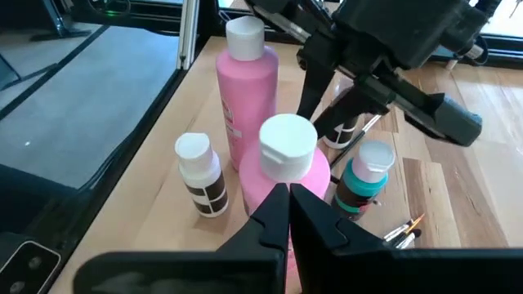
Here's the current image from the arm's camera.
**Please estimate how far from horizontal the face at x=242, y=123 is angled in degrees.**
90°

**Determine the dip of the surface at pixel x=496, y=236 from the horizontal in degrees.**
0°

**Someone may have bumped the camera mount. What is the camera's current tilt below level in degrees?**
52°

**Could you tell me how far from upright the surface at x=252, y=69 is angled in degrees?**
54°

